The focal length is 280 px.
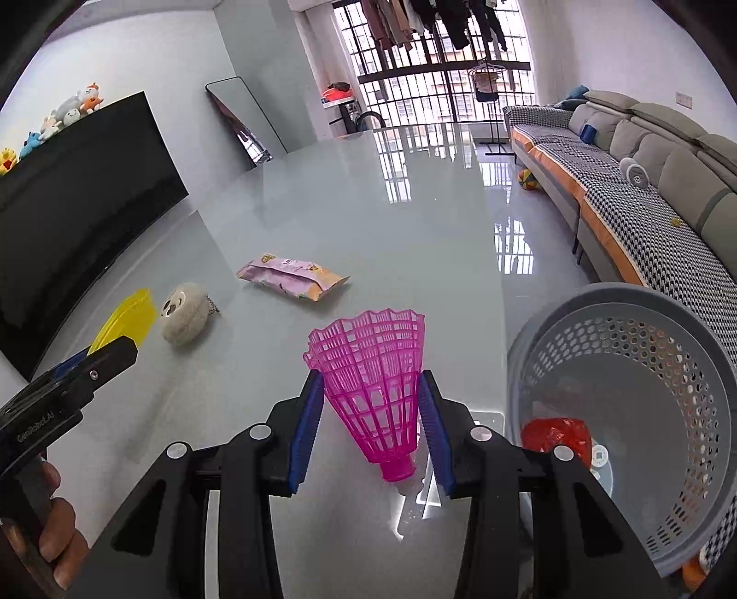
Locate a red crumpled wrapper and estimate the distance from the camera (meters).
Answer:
(555,436), 0.238 meters

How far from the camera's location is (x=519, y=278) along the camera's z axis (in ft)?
3.971

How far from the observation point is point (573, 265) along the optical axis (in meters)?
1.158

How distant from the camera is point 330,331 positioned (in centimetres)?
11.3

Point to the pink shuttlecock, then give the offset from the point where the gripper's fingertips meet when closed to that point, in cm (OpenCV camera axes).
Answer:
(371, 383), offset (0.0, -1.0, -2.2)

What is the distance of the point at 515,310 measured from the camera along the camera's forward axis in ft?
3.588

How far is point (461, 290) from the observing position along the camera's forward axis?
0.209 m

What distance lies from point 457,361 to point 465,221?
6.86 inches

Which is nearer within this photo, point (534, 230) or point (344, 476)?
point (344, 476)

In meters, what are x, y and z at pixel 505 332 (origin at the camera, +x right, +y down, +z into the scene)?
(0.090, 0.012, 0.173)

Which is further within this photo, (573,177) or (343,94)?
(343,94)

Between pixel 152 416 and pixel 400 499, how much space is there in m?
0.227

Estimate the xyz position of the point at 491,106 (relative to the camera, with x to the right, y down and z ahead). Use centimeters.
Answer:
(152.2, -259.1, 256.6)

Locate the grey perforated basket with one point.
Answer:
(645, 369)

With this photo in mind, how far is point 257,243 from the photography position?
374 millimetres

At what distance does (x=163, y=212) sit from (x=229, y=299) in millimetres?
1488

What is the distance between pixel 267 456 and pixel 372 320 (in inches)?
2.74

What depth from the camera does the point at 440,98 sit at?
276.0 centimetres

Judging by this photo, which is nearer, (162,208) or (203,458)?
(203,458)

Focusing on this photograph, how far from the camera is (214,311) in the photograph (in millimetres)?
277
